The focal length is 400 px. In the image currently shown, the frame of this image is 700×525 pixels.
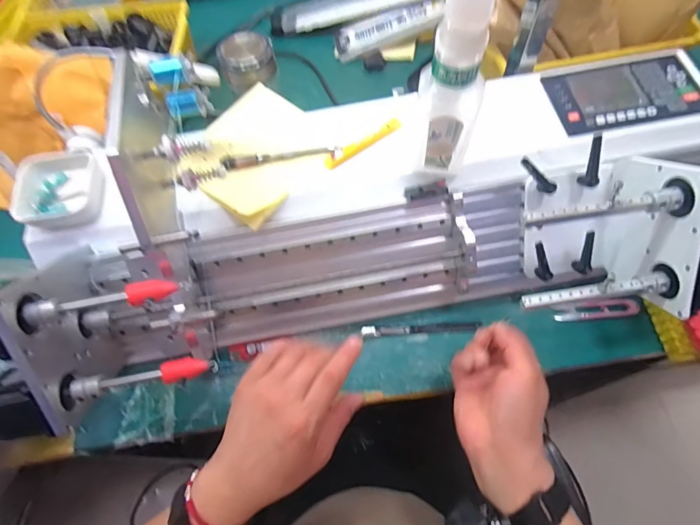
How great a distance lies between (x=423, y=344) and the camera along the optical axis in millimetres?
493

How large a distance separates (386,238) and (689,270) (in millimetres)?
280

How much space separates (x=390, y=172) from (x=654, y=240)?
27.4 centimetres

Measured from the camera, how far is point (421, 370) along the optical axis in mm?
482

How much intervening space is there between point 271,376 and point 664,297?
1.252 ft

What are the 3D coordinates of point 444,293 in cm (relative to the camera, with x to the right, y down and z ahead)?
(11.8, 3.9, 49.4)

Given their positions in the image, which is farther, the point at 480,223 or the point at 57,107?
the point at 57,107

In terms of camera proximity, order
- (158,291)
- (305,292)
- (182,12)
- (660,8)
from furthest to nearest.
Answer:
(182,12)
(660,8)
(305,292)
(158,291)

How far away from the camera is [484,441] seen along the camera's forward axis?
1.156ft

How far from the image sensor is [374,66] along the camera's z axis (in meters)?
0.722

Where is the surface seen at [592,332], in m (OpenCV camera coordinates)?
(0.296, 0.085, 0.482)

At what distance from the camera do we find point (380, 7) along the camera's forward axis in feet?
2.491

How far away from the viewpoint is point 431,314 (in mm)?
511

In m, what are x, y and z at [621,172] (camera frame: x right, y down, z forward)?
(0.290, -0.096, 0.423)

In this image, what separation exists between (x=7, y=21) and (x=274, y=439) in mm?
909

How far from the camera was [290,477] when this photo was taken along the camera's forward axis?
342mm

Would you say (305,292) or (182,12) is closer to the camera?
(305,292)

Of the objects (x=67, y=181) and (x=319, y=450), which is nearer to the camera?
(x=319, y=450)

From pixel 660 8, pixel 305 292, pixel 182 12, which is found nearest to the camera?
pixel 305 292

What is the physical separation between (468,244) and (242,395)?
26.5 centimetres

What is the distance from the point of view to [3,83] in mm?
488

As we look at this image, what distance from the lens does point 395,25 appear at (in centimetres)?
72.0

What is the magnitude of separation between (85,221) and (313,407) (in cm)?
32.0
